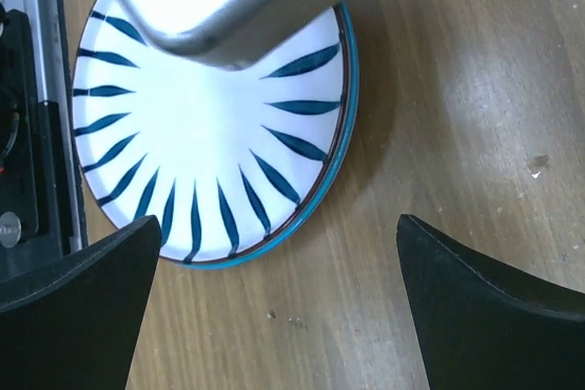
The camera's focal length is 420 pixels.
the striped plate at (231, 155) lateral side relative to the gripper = left
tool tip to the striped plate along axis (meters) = 0.088
